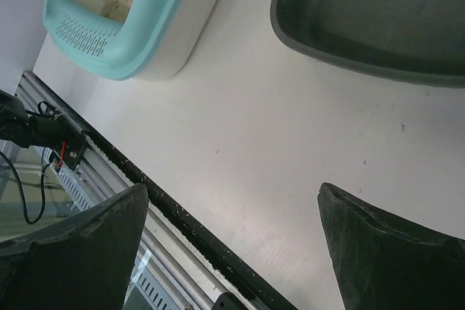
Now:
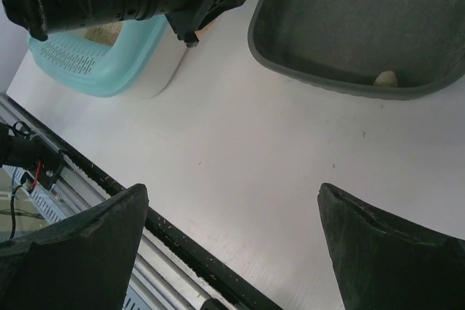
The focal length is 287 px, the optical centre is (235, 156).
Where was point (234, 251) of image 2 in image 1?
[251, 246]
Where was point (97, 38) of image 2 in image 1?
[114, 13]
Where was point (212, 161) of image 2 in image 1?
[231, 149]
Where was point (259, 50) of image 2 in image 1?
[283, 27]
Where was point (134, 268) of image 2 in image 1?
[153, 255]
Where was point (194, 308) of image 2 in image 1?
[210, 299]
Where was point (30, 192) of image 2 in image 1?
[57, 171]
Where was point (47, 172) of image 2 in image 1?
[71, 153]
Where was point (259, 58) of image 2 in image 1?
[282, 37]
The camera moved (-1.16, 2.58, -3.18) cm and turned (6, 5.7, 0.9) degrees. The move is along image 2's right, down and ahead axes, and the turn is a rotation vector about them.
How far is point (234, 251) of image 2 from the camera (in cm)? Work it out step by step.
Same point in image 1: (251, 246)
Lens distortion: small
With the camera's turn undone = (251, 246) rotated by (-6, -5.7, -0.9) degrees = (224, 280)
Disparity in y = 280 - 251 = 29 px
Pixels from centre = 280 - 156 = 124 px
Depth = (focal length × move down - pixels from centre × move ahead) / disparity = (287 × 2.58 - 124 × (-3.18)) / 29 = (740.46 - (-394.32)) / 29 = 1134.78 / 29 = 39.1 cm
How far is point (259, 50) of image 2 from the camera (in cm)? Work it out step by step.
Same point in image 1: (283, 27)
Lens distortion: small
With the camera's turn undone = (283, 27) rotated by (-6, -5.7, -0.9) degrees = (251, 62)
Disparity in y = 62 - 50 = 12 px
Pixels from centre = 62 - 156 = -94 px
Depth = (focal length × move down - pixels from centre × move ahead) / disparity = (287 × 2.58 - (-94) × (-3.18)) / 12 = (740.46 - 298.92) / 12 = 441.54 / 12 = 36.8 cm
